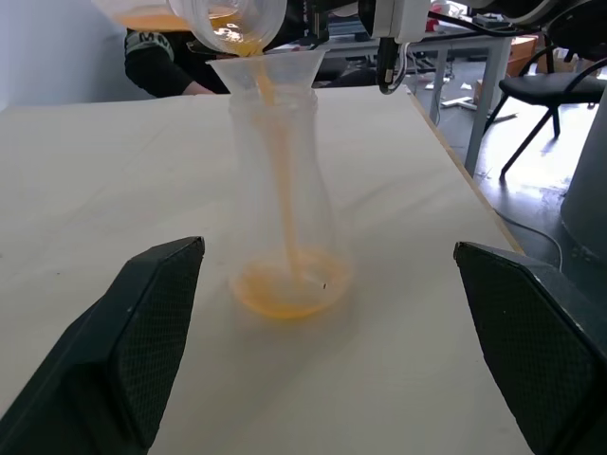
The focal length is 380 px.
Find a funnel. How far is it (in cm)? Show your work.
Pixel: (306, 63)
Opposite edges: (219, 76), (318, 68)
Apparent size = √((318 - 219)² + (76 - 68)²) = 99 px
Physical size ≈ 4.6 cm
Depth = focal length · physical size / apparent size = 380 · 4.6 / 99 = 17.7 cm
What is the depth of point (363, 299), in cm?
25.1
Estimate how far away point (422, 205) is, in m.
0.359
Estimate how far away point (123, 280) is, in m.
0.071
